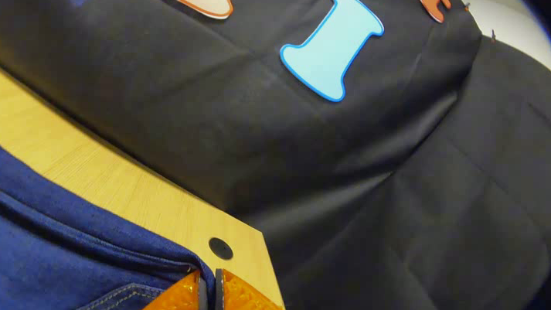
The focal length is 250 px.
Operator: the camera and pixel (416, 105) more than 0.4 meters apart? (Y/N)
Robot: Y
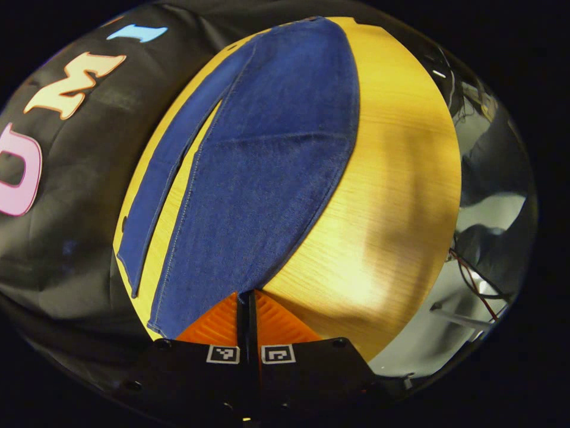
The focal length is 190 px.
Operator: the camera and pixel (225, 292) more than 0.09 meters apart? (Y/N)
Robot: Y
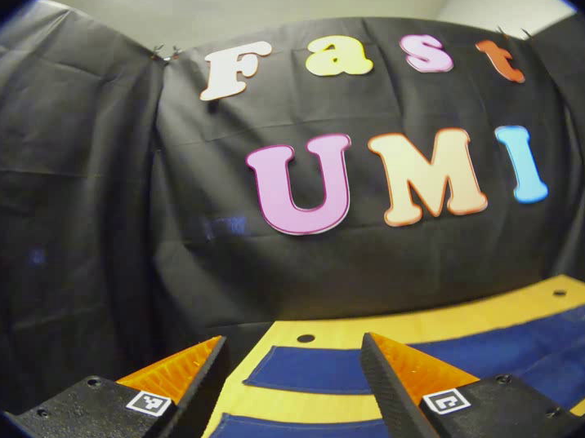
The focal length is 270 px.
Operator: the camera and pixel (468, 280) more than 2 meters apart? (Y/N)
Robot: N
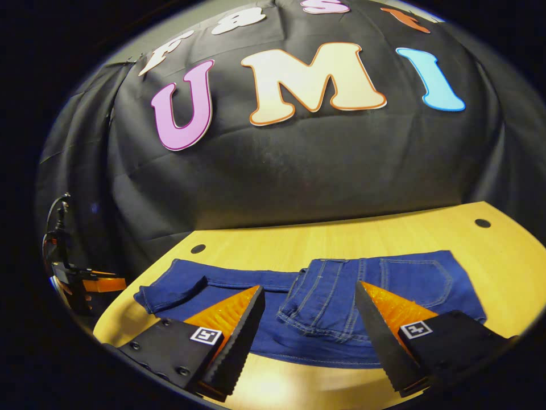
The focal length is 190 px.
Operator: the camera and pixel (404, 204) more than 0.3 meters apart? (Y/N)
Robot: Y
